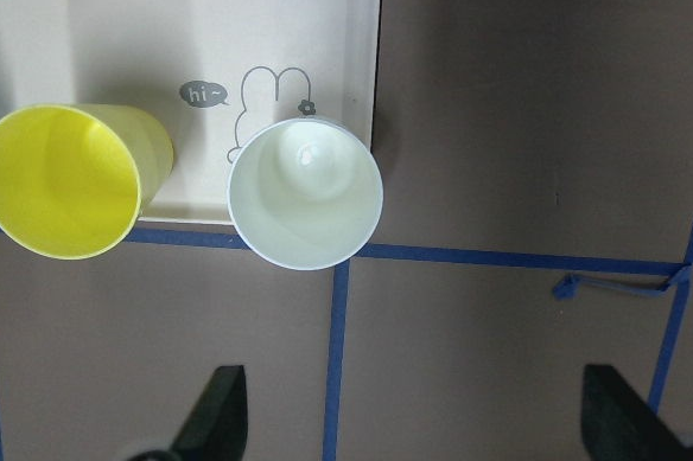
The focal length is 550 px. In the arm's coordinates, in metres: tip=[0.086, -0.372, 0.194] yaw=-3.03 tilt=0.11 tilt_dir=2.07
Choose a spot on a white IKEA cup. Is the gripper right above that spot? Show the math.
White IKEA cup: at (306, 193)
Where the gripper would land: (383, 198)
Error right in the picture: about -0.051 m
Error up in the picture: about 0.006 m
Picture right, in the arm's axes = (cos(yaw), sin(yaw)) = (cos(-3.03), sin(-3.03)) = (-0.994, -0.111)
Picture up, in the arm's axes = (-sin(yaw), cos(yaw)) = (0.111, -0.994)
Move = error right * picture right + error up * picture up = -0.051 * (-0.994, -0.111) + 0.006 * (0.111, -0.994) = (0.051, 0.000) m
Target = tip + move = (0.086, -0.372) + (0.051, 0.000) = (0.137, -0.372) m
Distance to move = sqrt(0.051^2 + 0.000^2) = 0.051 m
Lined up (within 0.02 m)? 0.051 >= 0.02, so no
